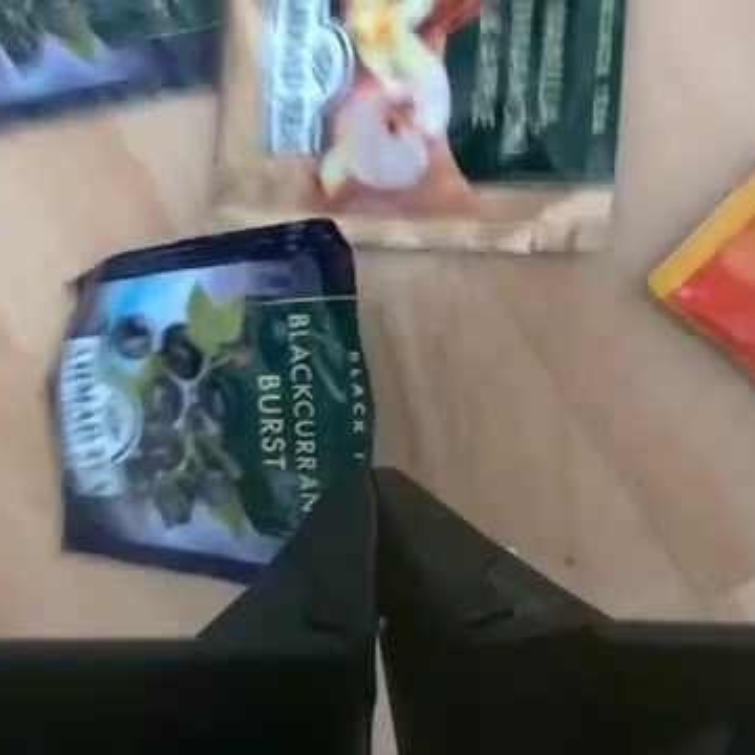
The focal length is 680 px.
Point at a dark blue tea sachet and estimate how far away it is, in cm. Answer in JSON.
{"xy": [212, 410], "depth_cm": 13.2}
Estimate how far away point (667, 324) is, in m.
0.121
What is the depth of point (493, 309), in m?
0.128
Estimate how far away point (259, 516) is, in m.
0.131
